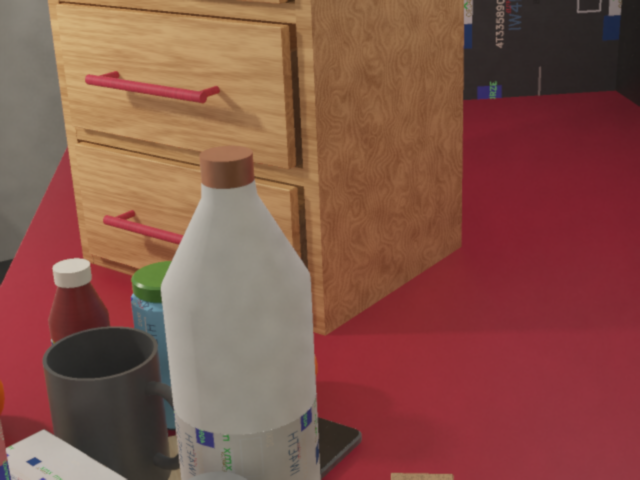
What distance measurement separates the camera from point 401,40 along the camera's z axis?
105.1 cm

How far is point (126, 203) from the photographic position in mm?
1150

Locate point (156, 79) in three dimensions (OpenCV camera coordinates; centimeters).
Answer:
(-16.7, -16.4, 105.6)

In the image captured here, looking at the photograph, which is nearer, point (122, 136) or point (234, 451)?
point (234, 451)

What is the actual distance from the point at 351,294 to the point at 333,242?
0.073 meters

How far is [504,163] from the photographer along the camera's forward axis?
153.6 cm

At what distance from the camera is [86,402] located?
2.491ft

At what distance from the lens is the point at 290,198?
998 mm

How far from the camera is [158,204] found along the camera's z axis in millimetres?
1118

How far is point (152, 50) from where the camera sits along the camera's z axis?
41.18 inches

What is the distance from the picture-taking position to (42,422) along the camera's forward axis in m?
0.913

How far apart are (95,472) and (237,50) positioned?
0.438 meters

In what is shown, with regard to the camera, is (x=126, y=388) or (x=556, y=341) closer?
(x=126, y=388)

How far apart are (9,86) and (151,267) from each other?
2.341 meters

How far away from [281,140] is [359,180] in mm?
103

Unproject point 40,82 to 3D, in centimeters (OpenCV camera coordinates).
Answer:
(-83.2, -46.9, 307.8)

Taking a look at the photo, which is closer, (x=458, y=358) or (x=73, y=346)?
(x=73, y=346)

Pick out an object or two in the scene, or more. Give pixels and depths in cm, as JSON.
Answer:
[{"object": "bottle", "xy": [240, 335], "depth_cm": 57.4}]
